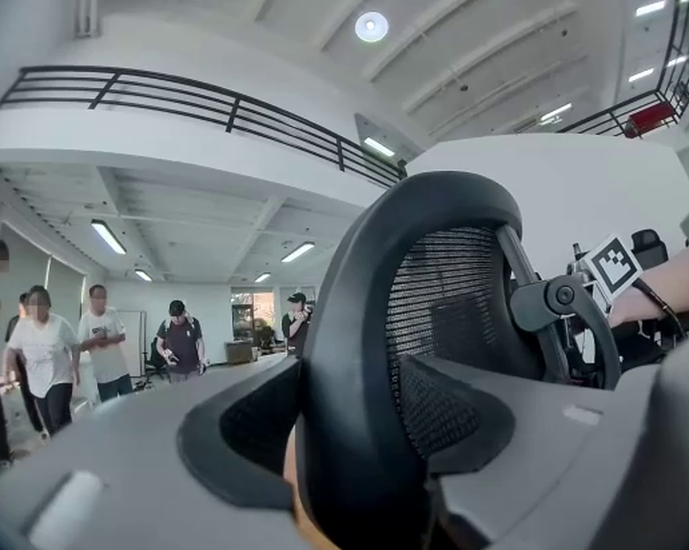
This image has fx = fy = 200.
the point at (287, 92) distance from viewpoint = 2.2m.
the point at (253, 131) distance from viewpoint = 1.8m.
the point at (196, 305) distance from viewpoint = 5.2m.
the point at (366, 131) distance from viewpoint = 4.5m.
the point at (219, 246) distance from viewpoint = 3.3m.
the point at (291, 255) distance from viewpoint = 3.7m.
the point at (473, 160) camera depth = 2.5m.
